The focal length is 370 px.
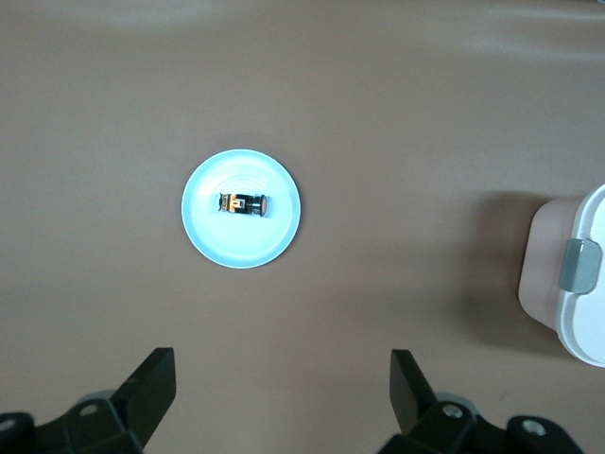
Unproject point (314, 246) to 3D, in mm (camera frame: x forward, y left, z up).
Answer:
(591, -14, -25)

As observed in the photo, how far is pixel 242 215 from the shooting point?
583mm

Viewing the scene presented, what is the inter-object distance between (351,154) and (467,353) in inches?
14.80

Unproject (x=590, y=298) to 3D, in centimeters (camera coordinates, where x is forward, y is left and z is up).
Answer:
(43.8, -34.4, -8.1)

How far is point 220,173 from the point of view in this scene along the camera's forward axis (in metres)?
0.579

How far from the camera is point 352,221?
589 mm

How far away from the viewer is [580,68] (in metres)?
0.574

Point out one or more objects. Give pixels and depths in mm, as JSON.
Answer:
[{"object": "orange switch", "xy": [244, 203], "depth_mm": 553}, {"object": "white box", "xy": [579, 312], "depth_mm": 439}, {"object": "light blue plate", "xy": [213, 242], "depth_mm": 586}]

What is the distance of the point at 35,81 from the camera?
580 millimetres

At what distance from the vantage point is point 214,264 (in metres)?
0.593

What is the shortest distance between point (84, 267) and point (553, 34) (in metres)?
0.836

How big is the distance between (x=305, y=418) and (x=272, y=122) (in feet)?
1.597

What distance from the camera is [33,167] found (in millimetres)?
587

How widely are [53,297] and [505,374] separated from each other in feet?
2.476

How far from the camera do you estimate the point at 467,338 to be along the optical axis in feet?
1.957
